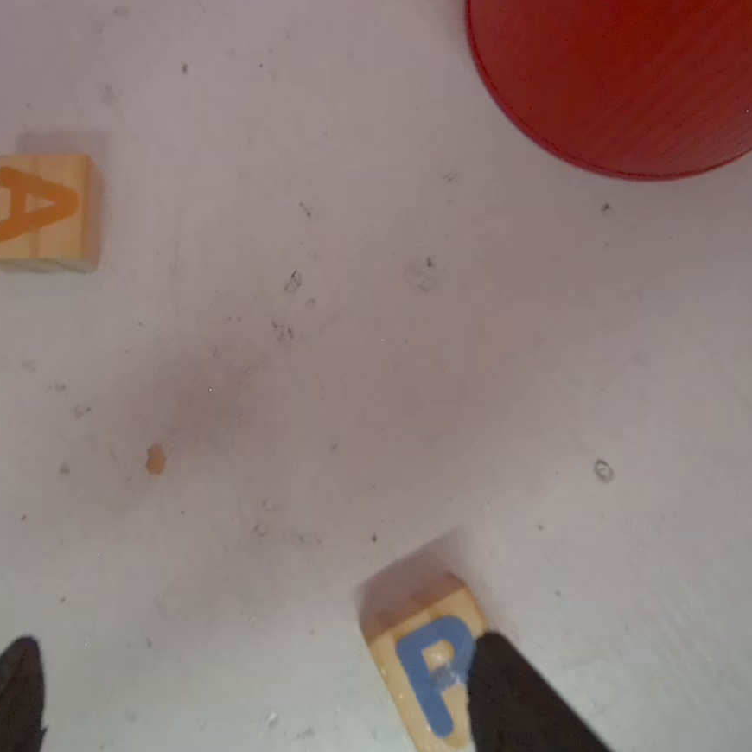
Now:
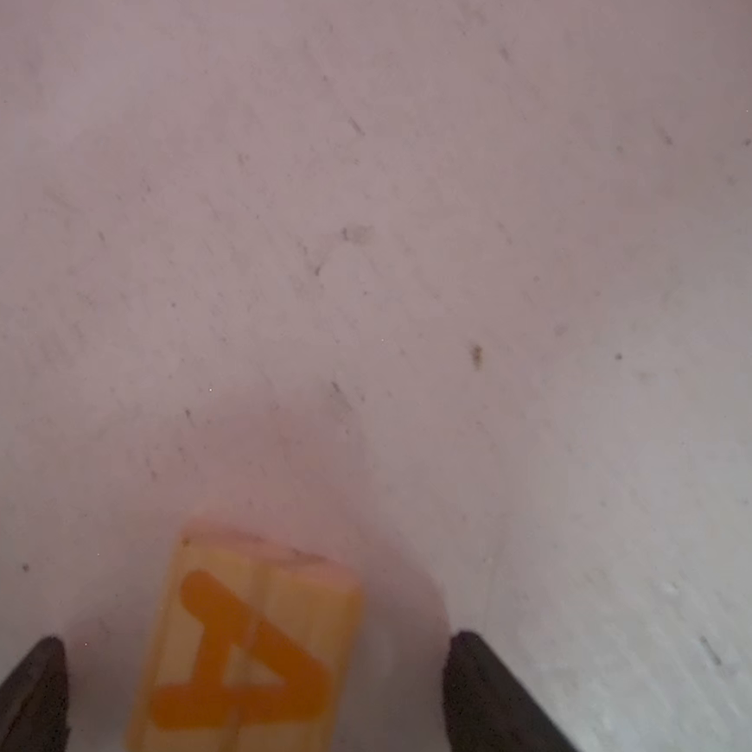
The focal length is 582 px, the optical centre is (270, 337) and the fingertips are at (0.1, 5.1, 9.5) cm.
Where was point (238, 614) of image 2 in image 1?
[26, 179]
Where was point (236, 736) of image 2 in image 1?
[36, 233]
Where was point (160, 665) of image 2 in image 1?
out of view
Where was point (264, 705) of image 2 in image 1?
[46, 217]
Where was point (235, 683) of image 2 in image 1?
[31, 210]
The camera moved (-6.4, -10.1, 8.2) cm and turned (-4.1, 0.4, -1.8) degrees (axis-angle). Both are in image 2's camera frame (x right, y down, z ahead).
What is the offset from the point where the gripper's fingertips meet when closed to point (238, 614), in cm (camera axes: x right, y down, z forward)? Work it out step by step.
In image 1: (26, 179)
Lens distortion: small
With the camera's turn undone = (26, 179) rotated by (4.1, -0.4, 1.8) degrees = (21, 125)
Parallax in y = 125 - 614 = -489 px
Pixels from centre = 125 - 337 = -212 px
Depth = (focal length * move down - pixels from centre * move ahead) / parallax = (582 * (-10.1) - (-212) * 8.2) / (-489) = (-5878.2 - (-1738.4)) / (-489) = -4139.8 / (-489) = 8.5 cm
Right of the camera ~ -0.5 cm
Down from the camera ~ 3.8 cm
Offset = (right, down, depth) - fingertips = (-0.5, 3.8, 8.5) - (0.1, 5.1, 9.5) = (-0.6, -1.3, -1.0) cm
Would the fingertips close on that exact spot? maybe
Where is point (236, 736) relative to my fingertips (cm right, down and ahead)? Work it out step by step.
In image 1: (36, 233)
Lens distortion: small
With the camera's turn undone = (36, 233) rotated by (4.1, -0.4, 1.8) degrees = (32, 181)
Parallax in y = 181 - 736 = -555 px
Pixels from centre = 181 - 337 = -156 px
Depth = (focal length * move down - pixels from centre * move ahead) / parallax = (582 * (-10.1) - (-156) * 8.2) / (-555) = (-5878.2 - (-1279.2)) / (-555) = -4599 / (-555) = 8.3 cm
Right of the camera ~ -0.5 cm
Down from the camera ~ 5.3 cm
Offset = (right, down, depth) - fingertips = (-0.5, 5.3, 8.3) - (0.1, 5.1, 9.5) = (-0.6, 0.2, -1.2) cm
Would the fingertips close on that exact spot? yes
